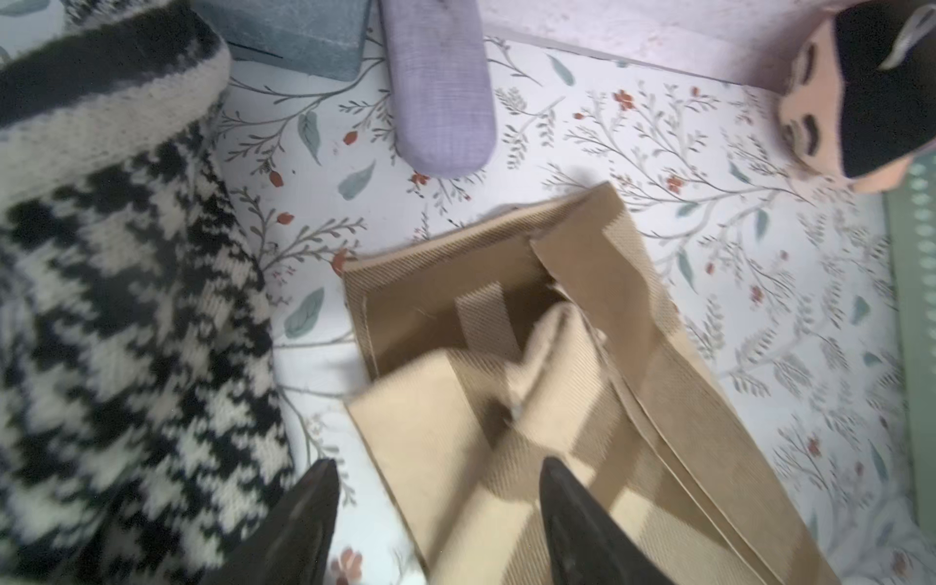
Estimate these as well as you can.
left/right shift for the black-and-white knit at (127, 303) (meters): left 0.105
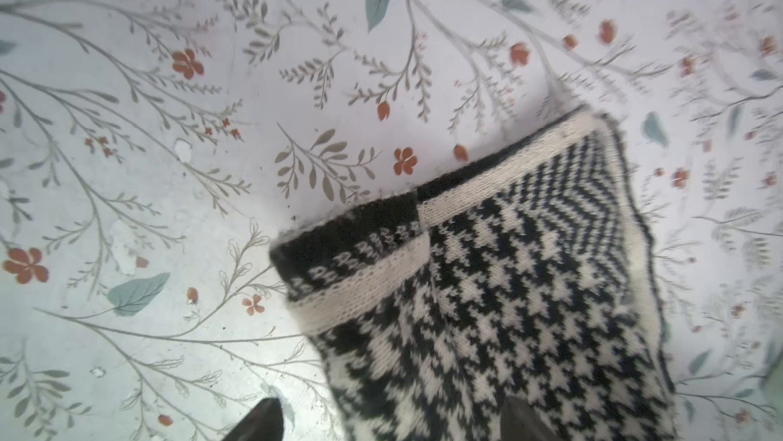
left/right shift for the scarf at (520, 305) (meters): right 0.086
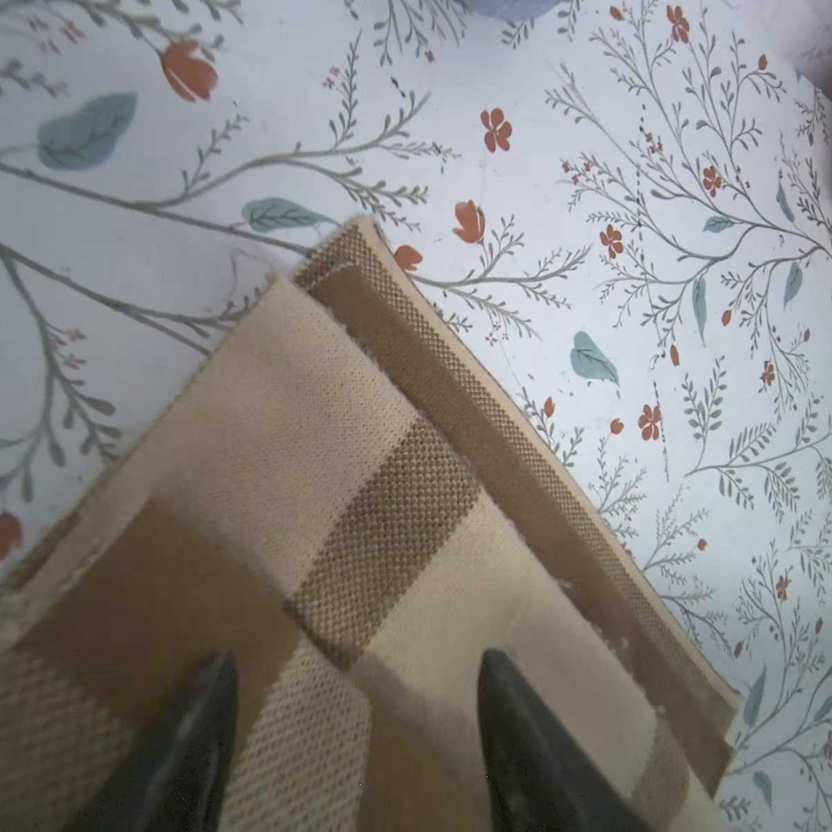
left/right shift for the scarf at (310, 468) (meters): left 0.017
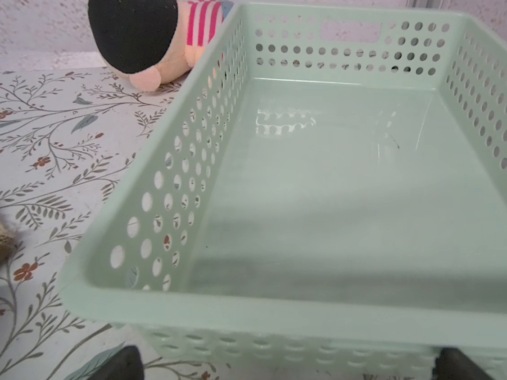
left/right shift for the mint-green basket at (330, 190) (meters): right 0.031
